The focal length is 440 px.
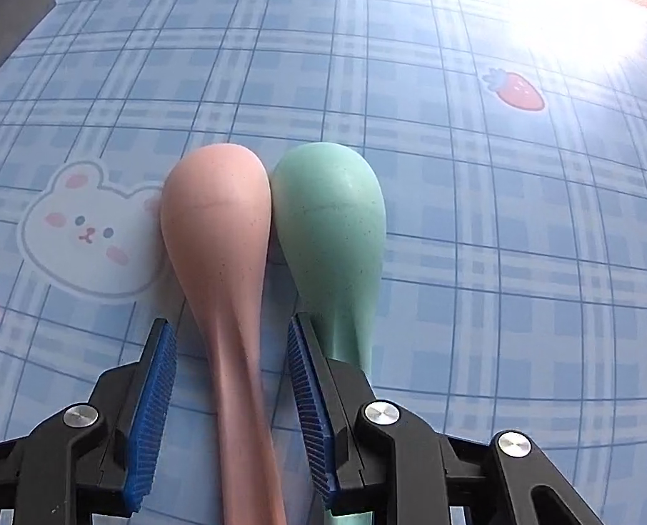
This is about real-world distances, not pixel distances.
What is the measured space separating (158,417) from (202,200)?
0.064m

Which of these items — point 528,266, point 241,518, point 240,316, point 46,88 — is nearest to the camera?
point 241,518

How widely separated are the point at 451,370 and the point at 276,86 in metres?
0.128

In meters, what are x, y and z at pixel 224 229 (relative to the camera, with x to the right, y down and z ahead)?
(-0.028, -0.009, 0.123)

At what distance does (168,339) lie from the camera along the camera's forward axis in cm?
11.0

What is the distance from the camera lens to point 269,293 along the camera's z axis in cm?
13.8

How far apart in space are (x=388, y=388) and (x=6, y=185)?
169mm

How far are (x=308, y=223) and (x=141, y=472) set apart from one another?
81 millimetres

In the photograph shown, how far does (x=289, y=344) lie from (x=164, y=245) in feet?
0.162

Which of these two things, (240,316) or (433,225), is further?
(433,225)

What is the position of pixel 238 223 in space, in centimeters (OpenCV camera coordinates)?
(-2.4, -1.1, 12.4)

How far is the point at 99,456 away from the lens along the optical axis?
66mm

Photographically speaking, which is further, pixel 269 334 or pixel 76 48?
pixel 76 48

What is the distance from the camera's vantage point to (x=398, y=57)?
0.182 metres

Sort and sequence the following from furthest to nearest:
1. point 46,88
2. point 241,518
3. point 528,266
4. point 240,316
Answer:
point 46,88 > point 528,266 > point 240,316 > point 241,518

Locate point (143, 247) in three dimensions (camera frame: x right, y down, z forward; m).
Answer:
(-0.061, -0.005, 0.142)

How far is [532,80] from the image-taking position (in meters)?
0.182

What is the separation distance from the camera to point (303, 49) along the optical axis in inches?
7.16

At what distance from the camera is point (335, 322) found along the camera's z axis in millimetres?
123

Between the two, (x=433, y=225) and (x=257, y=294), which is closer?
(x=257, y=294)

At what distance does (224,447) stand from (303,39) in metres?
0.171

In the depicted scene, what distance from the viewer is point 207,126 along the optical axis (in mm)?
163

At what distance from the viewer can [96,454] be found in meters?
0.066
